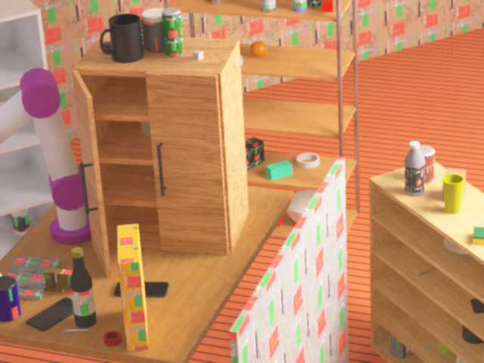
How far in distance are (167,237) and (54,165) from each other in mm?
396

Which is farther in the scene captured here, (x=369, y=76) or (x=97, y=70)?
(x=369, y=76)

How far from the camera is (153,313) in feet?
13.012

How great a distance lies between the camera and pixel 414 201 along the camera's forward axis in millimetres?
4601

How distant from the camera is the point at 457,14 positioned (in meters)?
7.494

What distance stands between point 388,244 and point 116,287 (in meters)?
1.180

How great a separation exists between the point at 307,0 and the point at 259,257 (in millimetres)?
1032

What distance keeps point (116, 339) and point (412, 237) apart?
4.063ft

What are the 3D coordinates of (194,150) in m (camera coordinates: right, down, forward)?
(-0.134, -0.087, 4.077)

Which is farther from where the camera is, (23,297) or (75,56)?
(75,56)

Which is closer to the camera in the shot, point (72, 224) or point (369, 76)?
point (72, 224)

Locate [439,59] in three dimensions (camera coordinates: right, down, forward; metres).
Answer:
(0.998, -0.618, 7.274)

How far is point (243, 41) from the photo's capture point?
691.7 cm

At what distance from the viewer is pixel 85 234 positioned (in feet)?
14.159

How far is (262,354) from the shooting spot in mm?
3852

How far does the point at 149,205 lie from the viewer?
4213mm

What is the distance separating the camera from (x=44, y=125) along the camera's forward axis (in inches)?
163.58

